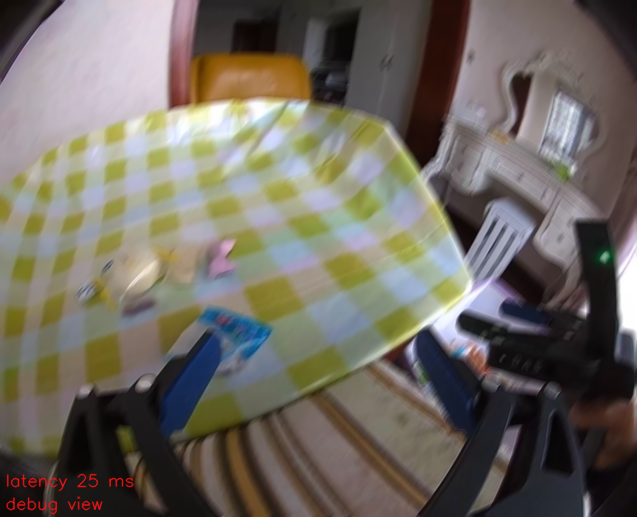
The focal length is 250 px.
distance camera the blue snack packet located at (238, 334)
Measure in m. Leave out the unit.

0.206

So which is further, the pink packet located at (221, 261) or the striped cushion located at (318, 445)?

pink packet

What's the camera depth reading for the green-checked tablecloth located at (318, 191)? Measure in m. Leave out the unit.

0.455

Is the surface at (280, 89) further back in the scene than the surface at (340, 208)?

yes

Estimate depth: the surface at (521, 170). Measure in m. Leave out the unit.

0.889

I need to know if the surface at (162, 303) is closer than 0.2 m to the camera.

no

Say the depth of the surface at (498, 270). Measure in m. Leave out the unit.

1.023

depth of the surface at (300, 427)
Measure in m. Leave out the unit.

0.162

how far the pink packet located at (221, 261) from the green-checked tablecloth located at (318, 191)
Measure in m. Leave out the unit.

0.255

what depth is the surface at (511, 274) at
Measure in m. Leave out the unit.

1.381

